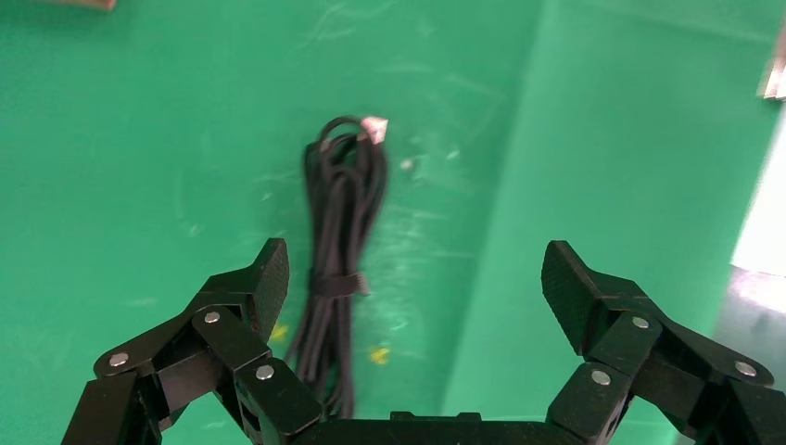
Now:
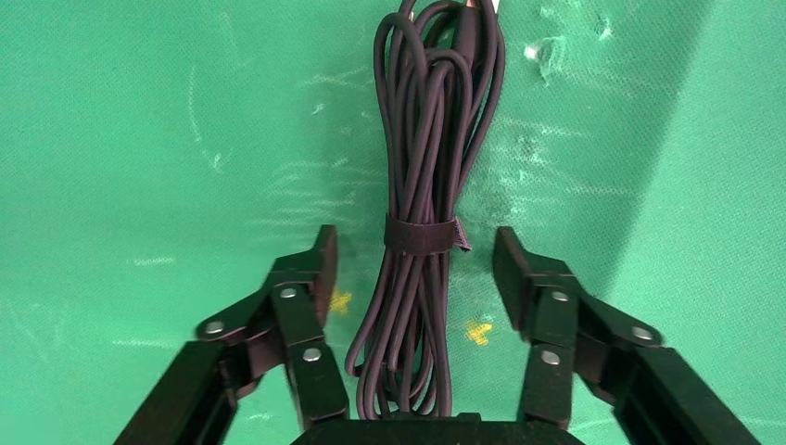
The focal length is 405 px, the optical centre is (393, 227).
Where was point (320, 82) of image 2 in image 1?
[268, 179]
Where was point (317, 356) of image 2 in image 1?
on the gripper
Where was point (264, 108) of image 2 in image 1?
[229, 195]
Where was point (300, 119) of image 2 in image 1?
[254, 203]
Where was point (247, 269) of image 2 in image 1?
hidden
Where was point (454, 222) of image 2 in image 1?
[356, 275]
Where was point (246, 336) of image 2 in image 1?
on the gripper
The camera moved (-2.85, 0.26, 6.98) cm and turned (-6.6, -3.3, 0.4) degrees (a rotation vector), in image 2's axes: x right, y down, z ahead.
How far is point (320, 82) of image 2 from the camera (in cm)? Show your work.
Same point in image 1: (268, 179)
Lens distortion: small
Corrected for the turn = (268, 179) rotated by (6.6, 3.3, -0.4) degrees = (290, 133)
Parallax in y = 133 - 82 = 51 px
Pixels from centre = 133 - 227 = -94 px
Depth = (focal length · move down - pixels from centre · move ahead) / parallax = (405 · 0.26 - (-94) · 6.98) / 51 = (105.3 - (-656.12)) / 51 = 761.42 / 51 = 14.9 cm
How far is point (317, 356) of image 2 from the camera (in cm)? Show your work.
Same point in image 1: it moves with the camera, so can't triangulate
Depth ≈ 9.3 cm
